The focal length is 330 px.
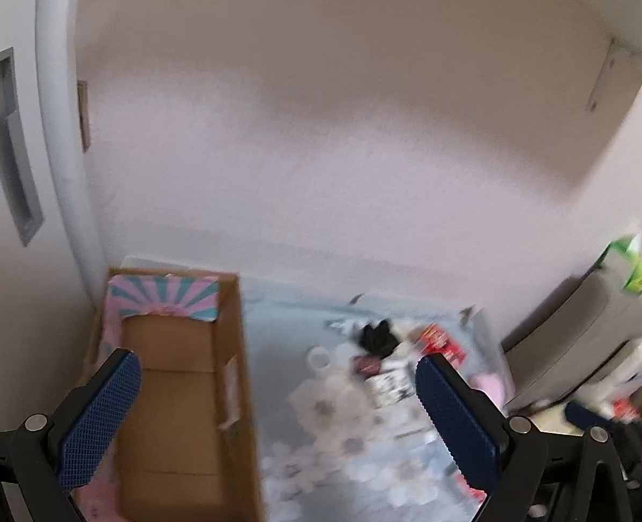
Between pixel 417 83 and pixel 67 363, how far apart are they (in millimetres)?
544

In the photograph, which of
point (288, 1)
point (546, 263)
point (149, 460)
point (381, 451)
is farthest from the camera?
point (546, 263)

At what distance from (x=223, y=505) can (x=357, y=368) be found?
0.26 meters

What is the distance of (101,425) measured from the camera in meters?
0.07

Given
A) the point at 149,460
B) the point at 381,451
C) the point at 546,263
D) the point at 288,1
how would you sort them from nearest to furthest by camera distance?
1. the point at 288,1
2. the point at 149,460
3. the point at 381,451
4. the point at 546,263

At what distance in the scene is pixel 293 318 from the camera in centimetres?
49.6

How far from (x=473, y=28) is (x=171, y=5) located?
11.14 inches

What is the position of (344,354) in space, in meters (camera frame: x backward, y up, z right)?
(-0.479, -0.138, 0.037)

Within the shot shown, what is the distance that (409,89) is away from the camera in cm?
28.7

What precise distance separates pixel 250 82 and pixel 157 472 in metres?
0.41

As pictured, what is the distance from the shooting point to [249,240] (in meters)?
0.41

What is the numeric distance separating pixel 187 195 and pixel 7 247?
20.7cm

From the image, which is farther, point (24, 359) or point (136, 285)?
point (136, 285)

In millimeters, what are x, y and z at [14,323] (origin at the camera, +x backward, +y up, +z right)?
(-220, -61, -306)

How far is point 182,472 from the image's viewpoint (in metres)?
0.29

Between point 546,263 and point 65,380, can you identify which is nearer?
point 65,380

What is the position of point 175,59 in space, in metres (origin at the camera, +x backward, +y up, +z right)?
(-0.234, 0.183, -0.123)

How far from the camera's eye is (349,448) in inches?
14.84

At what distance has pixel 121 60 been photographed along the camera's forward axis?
0.22 metres

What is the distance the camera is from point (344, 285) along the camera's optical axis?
0.49m

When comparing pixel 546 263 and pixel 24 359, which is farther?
pixel 546 263

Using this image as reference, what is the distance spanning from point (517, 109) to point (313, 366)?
1.409ft

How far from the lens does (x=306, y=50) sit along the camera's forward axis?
251 millimetres
